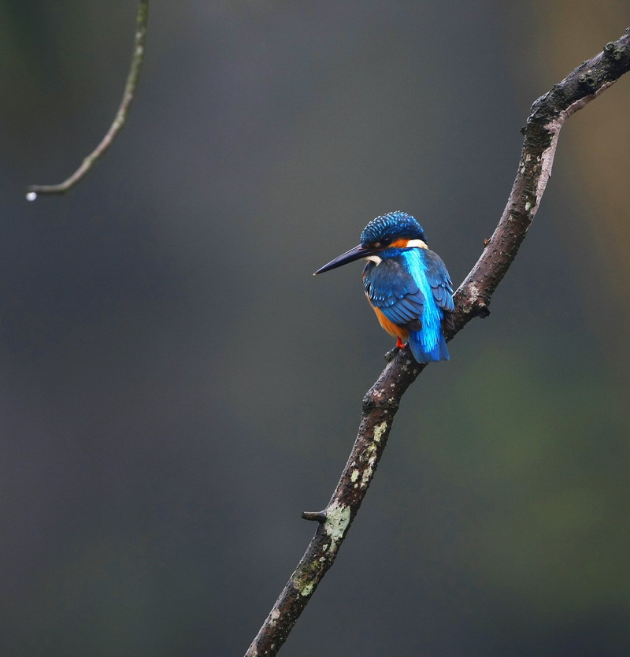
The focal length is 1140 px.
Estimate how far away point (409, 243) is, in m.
0.821
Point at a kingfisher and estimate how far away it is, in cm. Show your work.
Pixel: (405, 284)
Edge pixels: (373, 220), (441, 360)
Apparent size = sqrt((441 - 373)^2 + (360 - 220)^2) = 156 px
Real size: about 10.6 cm
Depth = focal length * real size / apparent size = 1140 * 10.6 / 156 = 77.5 cm
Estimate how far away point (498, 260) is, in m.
0.639
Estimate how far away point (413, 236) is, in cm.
82.1
